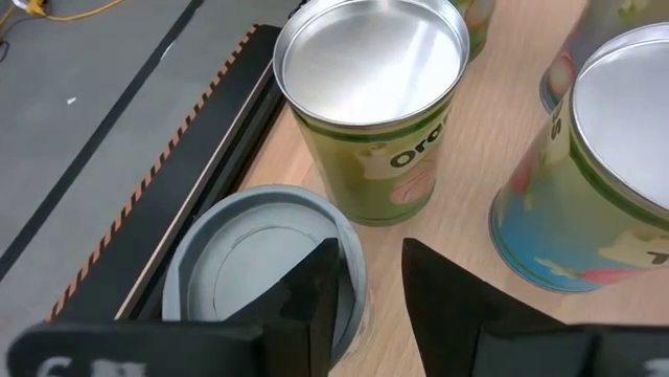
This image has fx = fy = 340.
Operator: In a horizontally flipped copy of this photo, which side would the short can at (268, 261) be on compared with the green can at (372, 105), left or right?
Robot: Right
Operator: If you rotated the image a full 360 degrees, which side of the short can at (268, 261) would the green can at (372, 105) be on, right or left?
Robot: Right
